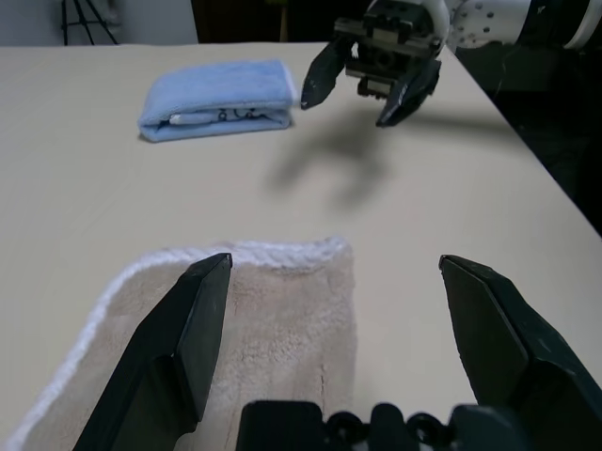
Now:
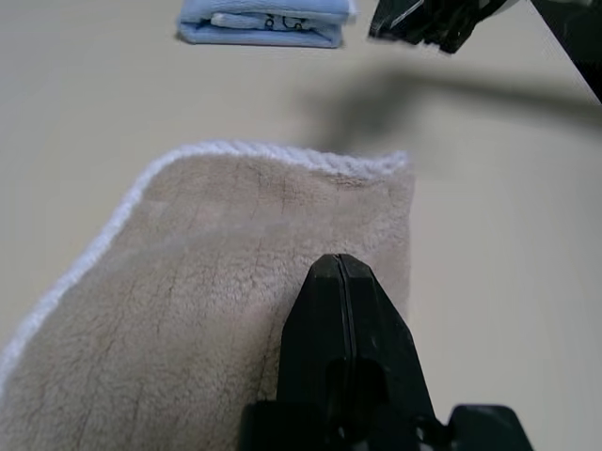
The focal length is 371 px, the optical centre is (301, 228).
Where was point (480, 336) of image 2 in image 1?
[440, 398]
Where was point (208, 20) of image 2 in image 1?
[167, 121]
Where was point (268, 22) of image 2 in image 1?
[221, 115]
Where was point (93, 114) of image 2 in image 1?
[65, 225]
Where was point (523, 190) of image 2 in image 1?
[468, 242]
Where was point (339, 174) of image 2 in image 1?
[283, 266]
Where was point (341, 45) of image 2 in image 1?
[291, 125]
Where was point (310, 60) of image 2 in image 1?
[264, 143]
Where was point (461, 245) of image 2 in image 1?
[415, 307]
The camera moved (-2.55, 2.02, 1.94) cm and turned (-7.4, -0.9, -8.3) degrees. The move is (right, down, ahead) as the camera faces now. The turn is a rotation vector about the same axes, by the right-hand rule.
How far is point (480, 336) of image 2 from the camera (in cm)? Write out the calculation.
Same point in image 1: (440, 398)
Lens distortion: small
With the camera's turn undone = (440, 398) rotated by (7.4, 0.9, 8.3) degrees = (418, 361)
Shift in x = 418 - 480 = -62 px
Pixels from centre = 418 - 301 = 117 px
Depth = (focal length · move right - pixels from centre · move ahead) / shift = (371 · (-2.55) - 117 · 1.94) / (-62) = (-946.05 - 226.98) / (-62) = -1173.03 / (-62) = 18.9 cm
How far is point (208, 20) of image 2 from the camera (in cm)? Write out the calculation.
Same point in image 1: (167, 121)
Lens distortion: small
With the camera's turn undone = (167, 121) rotated by (7.4, 0.9, 8.3) degrees = (188, 49)
Shift in y = 49 - 20 = 29 px
Pixels from centre = 49 - 228 = -179 px
Depth = (focal length · move down - pixels from centre · move ahead) / shift = (371 · 2.02 - (-179) · 1.94) / 29 = (749.42 - (-347.26)) / 29 = 1096.68 / 29 = 37.8 cm
